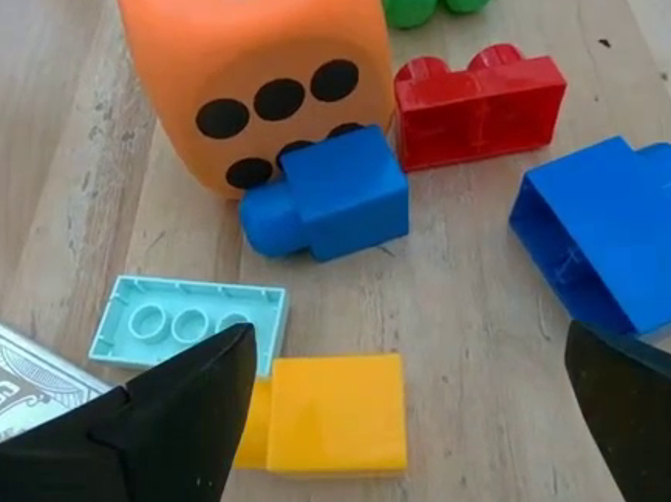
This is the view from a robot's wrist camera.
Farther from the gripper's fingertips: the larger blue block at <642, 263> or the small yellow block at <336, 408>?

larger blue block

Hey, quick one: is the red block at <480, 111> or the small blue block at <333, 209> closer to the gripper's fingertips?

small blue block

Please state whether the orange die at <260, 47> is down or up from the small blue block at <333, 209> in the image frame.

up

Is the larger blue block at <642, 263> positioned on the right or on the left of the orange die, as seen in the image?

right

